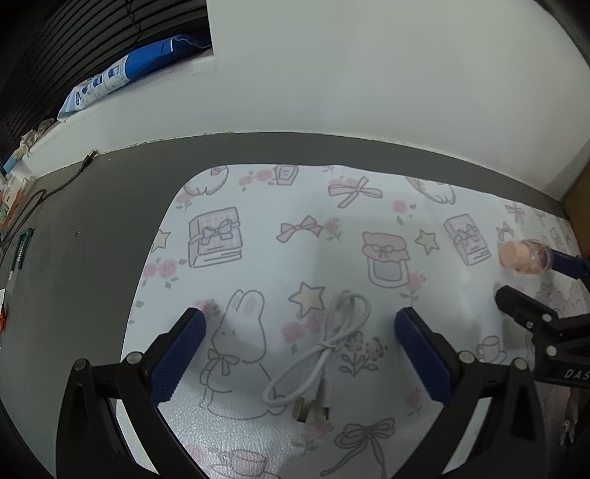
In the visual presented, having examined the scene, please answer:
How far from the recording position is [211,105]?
17.2 centimetres

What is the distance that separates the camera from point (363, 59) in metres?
0.127

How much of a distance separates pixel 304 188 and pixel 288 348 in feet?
0.348

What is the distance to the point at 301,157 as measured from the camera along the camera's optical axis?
17.6 cm

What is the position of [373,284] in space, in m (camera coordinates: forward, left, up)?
(0.120, -0.040, -0.023)

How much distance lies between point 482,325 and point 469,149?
18.2 centimetres

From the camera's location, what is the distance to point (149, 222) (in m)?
0.144

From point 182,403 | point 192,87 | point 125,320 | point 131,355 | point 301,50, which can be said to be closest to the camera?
point 131,355

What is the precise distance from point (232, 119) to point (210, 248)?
0.440ft

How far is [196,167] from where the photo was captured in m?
0.174

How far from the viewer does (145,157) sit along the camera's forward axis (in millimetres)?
189

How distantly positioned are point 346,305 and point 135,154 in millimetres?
266

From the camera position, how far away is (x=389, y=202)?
151mm

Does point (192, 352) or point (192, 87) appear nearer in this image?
point (192, 352)

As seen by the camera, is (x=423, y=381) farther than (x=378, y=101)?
No

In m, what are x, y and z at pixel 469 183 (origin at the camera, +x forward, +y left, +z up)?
(0.168, -0.162, 0.057)

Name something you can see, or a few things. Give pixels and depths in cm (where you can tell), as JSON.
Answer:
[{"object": "grey table", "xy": [85, 258]}, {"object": "blue packet", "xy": [122, 70]}, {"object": "bottle", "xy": [524, 256]}, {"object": "white wall", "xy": [369, 74], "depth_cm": 13.9}, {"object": "white USB cable", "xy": [321, 354]}, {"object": "patterned mat", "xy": [258, 206], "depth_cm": 14.9}]

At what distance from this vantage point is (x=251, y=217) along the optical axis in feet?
0.473
